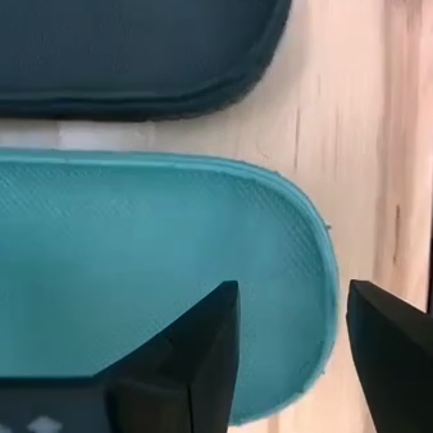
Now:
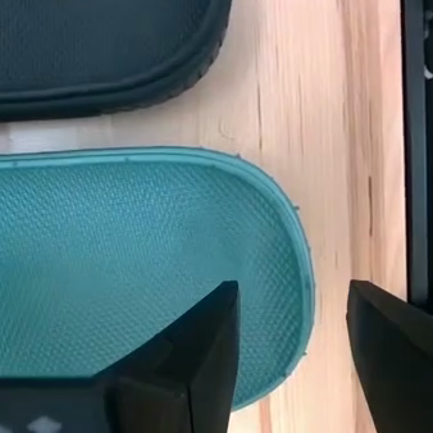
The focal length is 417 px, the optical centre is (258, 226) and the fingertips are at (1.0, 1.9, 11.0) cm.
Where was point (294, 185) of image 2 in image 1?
[326, 206]
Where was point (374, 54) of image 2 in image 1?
[413, 89]
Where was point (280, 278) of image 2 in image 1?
[306, 295]
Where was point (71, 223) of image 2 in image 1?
[112, 222]
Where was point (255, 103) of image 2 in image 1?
[294, 125]
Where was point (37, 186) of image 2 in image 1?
[85, 183]
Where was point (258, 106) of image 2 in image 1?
[296, 129]
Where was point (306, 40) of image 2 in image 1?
[348, 70]
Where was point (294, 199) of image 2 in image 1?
[326, 218]
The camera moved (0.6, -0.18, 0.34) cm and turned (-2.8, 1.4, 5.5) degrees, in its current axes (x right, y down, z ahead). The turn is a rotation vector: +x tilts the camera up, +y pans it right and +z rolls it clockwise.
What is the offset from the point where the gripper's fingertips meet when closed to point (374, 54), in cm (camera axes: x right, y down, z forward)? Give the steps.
Match in image 1: (413, 89)
Lens distortion: small
Without the rotation = (413, 89) rotated by (2.8, -1.4, -5.5) degrees = (389, 53)
Shift in x = 389 - 374 = 15 px
Pixels from centre = 389 - 258 = 131 px
Depth = (focal length * move right - pixels from centre * move ahead) / shift = (417 * 0.6 - 131 * 0.34) / 15 = (250.2 - 44.54) / 15 = 205.66 / 15 = 13.7 cm
Right of the camera = (x - centre x) * depth / focal length = (374 - 258) * 13.7 / 417 = 3.8 cm
Down from the camera = (y - centre y) * depth / focal length = (54 - 226) * 13.7 / 417 = -5.7 cm
From the fingertips = (right, down, depth) - fingertips = (3.8, -5.7, 13.7) - (1.0, 1.9, 11.0) = (2.8, -7.6, 2.7) cm
Is that point where the fingertips would close? no
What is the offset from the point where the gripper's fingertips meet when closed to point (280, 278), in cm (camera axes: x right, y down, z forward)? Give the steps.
Match in image 1: (306, 295)
Lens distortion: small
Without the rotation = (306, 295) rotated by (2.8, -1.4, -5.5) degrees = (301, 270)
Shift in x = 301 - 280 = 21 px
Pixels from centre = 301 - 258 = 43 px
Depth = (focal length * move right - pixels from centre * move ahead) / shift = (417 * 0.6 - 43 * 0.34) / 21 = (250.2 - 14.62) / 21 = 235.58 / 21 = 11.2 cm
Right of the camera = (x - centre x) * depth / focal length = (280 - 258) * 11.2 / 417 = 0.6 cm
Down from the camera = (y - centre y) * depth / focal length = (278 - 226) * 11.2 / 417 = 1.4 cm
From the fingertips = (right, down, depth) - fingertips = (0.6, 1.4, 11.2) - (1.0, 1.9, 11.0) = (-0.4, -0.5, 0.2) cm
Is that point where the fingertips would close? yes
